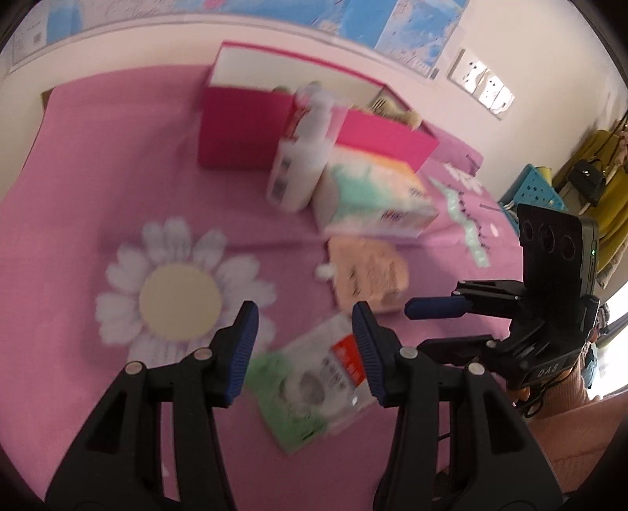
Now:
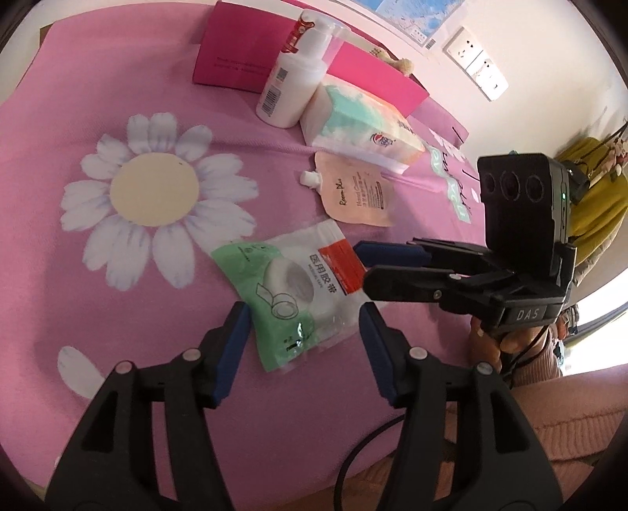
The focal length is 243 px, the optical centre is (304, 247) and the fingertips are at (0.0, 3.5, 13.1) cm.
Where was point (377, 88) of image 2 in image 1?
[385, 148]
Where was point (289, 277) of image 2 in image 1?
[303, 386]
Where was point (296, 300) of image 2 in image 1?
[309, 405]
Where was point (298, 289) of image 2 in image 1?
[311, 395]
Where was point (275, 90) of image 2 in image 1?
[282, 180]
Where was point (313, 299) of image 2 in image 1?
[324, 402]
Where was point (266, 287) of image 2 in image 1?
[284, 396]
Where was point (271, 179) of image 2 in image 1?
[287, 279]
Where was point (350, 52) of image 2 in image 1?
[355, 118]
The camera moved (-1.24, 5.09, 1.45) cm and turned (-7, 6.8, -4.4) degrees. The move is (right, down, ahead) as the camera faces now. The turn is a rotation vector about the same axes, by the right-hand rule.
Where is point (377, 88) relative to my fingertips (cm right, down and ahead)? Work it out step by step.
Match in image 1: (385, 148)
Lens distortion: too large to triangulate
Depth ≈ 23.7 cm
Right of the camera ≈ 8.8 cm
Down from the camera ≈ -19.1 cm
From the fingertips = (right, down, depth) − fingertips = (8.8, -19.1, 23.7) − (0.0, 3.5, 13.1) = (8.8, -22.6, 10.6) cm
Between the fingers? no
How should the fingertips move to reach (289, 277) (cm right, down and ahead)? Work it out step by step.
Match in image 1: (303, 386)
Lens distortion: too large to triangulate
Depth ≈ 13.2 cm
Right of the camera = (x − centre x) × depth ÷ focal length = (289 − 304) × 13.2 ÷ 243 = -0.8 cm
Down from the camera = (y − centre y) × depth ÷ focal length = (277 − 247) × 13.2 ÷ 243 = 1.6 cm
From the fingertips = (right, down, depth) − fingertips = (-0.8, 1.6, 13.2) − (0.0, 3.5, 13.1) = (-0.8, -1.9, 0.1) cm
Between the fingers? maybe
